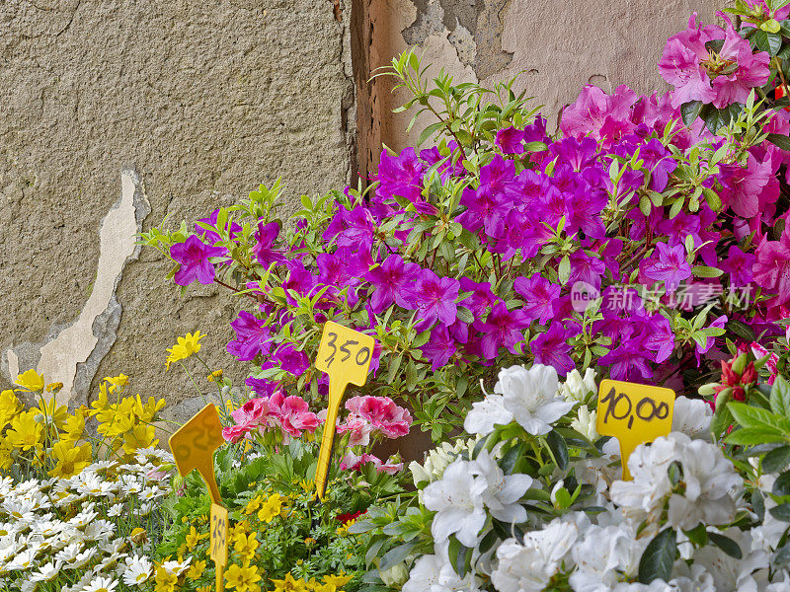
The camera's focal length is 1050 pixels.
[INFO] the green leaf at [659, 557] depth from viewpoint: 707 millimetres
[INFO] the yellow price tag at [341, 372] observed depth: 1004 millimetres
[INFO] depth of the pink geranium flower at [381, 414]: 1095 millimetres
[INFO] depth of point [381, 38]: 1461 millimetres
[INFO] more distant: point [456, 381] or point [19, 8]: point [19, 8]
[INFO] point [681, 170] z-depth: 1109 millimetres
